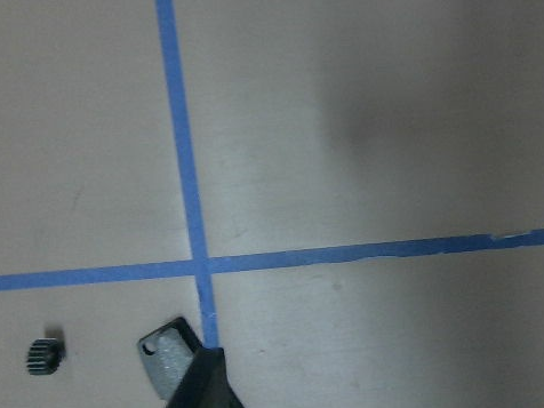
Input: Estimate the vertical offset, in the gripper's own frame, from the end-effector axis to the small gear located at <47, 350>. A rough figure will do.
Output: 8 centimeters down
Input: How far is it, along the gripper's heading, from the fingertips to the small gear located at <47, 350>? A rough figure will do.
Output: About 16 centimeters
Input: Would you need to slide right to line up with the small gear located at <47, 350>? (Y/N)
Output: N
